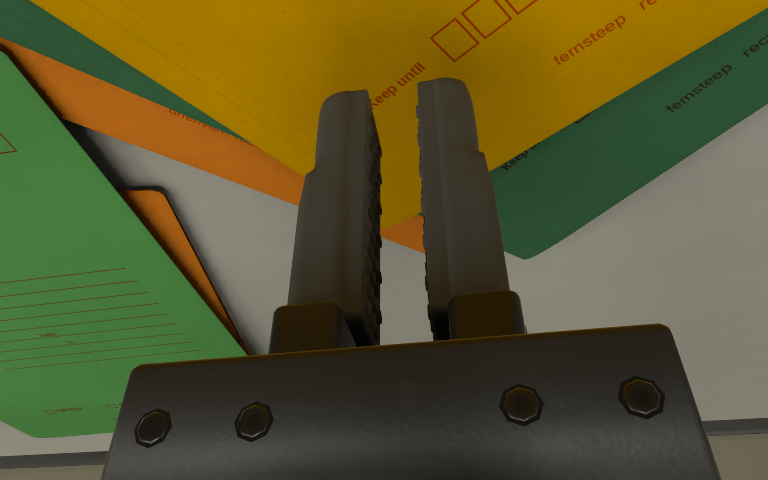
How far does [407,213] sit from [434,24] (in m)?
0.09

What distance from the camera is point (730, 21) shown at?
6.93 inches

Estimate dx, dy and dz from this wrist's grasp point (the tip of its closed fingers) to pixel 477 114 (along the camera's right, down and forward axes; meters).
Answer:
(0.030, -0.017, 0.077)

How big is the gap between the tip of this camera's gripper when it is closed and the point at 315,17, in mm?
66

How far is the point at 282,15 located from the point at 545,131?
101 mm

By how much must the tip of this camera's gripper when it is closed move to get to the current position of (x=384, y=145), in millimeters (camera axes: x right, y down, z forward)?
(-3, -8, 89)

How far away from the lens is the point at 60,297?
0.32 metres

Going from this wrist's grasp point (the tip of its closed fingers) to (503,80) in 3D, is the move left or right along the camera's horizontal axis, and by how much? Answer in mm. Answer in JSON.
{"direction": "right", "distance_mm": 37}

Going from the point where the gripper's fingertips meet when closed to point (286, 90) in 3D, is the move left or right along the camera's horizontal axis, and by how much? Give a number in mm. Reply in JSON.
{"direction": "left", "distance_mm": 36}

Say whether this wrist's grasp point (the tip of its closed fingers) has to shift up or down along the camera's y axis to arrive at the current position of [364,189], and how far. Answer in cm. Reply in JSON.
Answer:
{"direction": "down", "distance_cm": 1.9}

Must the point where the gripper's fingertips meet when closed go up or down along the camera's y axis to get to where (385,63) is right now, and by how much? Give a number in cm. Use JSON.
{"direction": "up", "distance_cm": 3.0}

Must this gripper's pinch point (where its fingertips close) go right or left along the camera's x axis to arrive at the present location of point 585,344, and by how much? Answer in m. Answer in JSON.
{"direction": "right", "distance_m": 0.021}

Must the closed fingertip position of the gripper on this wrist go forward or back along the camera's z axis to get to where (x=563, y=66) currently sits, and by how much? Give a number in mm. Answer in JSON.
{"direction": "forward", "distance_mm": 61}

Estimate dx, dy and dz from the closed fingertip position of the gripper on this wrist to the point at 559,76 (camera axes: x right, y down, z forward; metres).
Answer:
(0.055, -0.027, 0.065)

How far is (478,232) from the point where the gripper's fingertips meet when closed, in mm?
45

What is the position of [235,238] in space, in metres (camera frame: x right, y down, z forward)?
(-0.076, -0.001, 0.295)

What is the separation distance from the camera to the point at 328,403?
6.9 centimetres

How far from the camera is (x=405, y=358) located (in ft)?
0.23

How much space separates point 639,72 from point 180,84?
0.502ft

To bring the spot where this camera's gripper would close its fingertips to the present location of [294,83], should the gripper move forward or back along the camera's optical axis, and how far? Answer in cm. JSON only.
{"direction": "forward", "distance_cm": 6.6}
